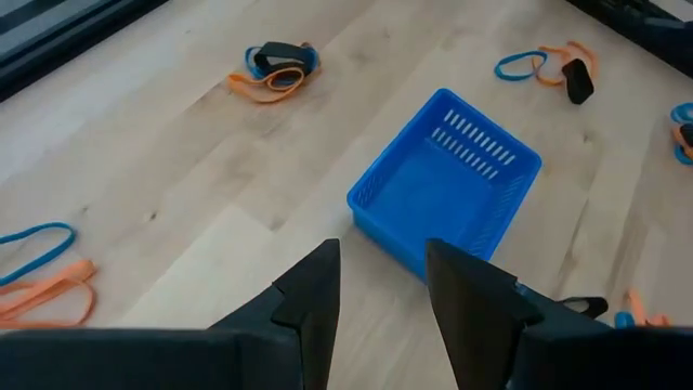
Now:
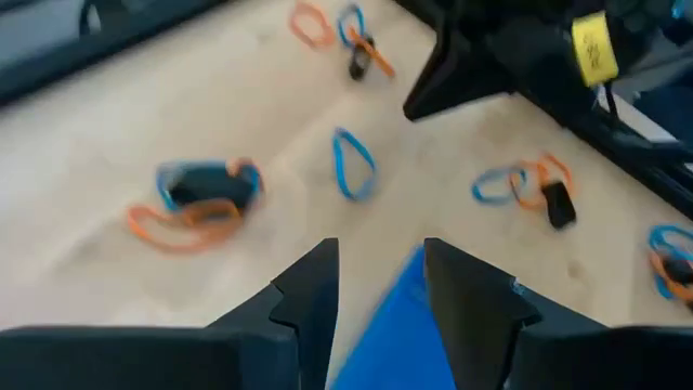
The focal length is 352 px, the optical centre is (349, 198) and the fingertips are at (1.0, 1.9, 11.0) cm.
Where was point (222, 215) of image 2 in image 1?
[292, 80]
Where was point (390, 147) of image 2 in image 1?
[423, 37]
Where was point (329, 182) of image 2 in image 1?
[372, 61]
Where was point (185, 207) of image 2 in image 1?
[267, 75]
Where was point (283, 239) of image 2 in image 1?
[335, 101]
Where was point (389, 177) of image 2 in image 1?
[421, 58]
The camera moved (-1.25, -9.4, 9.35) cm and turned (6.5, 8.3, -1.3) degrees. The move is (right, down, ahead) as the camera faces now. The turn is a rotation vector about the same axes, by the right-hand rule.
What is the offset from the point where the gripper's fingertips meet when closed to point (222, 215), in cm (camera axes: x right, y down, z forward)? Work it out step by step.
Same point in image 1: (292, 80)
Lens distortion: small
Corrected for the turn = (292, 80) rotated by (-6.5, -8.3, 1.3) degrees = (243, 118)
Shift in y = 118 - 215 = -97 px
Pixels from centre = 118 - 198 = -80 px
Depth = (focal length × move down - pixels from centre × move ahead) / shift = (352 × (-9.4) - (-80) × 9.35) / (-97) = (-3308.8 - (-748)) / (-97) = -2560.8 / (-97) = 26.4 cm
Right of the camera = (x - centre x) × depth / focal length = (222 - 349) × 26.4 / 352 = -9.5 cm
Down from the camera = (y - centre y) × depth / focal length = (215 - 198) × 26.4 / 352 = 1.3 cm
From the fingertips = (right, down, depth) - fingertips = (-9.5, 1.3, 26.4) - (1.0, 1.9, 11.0) = (-10.5, -0.6, 15.4) cm
Between the fingers? no
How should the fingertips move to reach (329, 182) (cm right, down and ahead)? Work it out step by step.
Same point in image 1: (372, 61)
Lens distortion: small
Corrected for the turn = (372, 61) rotated by (-6.5, -8.3, 1.3) degrees = (324, 105)
Shift in y = 105 - 182 = -77 px
Pixels from centre = 105 - 198 = -93 px
Depth = (focal length × move down - pixels from centre × move ahead) / shift = (352 × (-9.4) - (-93) × 9.35) / (-77) = (-3308.8 - (-869.55)) / (-77) = -2439.25 / (-77) = 31.7 cm
Right of the camera = (x - centre x) × depth / focal length = (329 - 349) × 31.7 / 352 = -1.8 cm
Down from the camera = (y - centre y) × depth / focal length = (182 - 198) × 31.7 / 352 = -1.4 cm
From the fingertips = (right, down, depth) - fingertips = (-1.8, -1.4, 31.7) - (1.0, 1.9, 11.0) = (-2.8, -3.3, 20.7) cm
Between the fingers? no
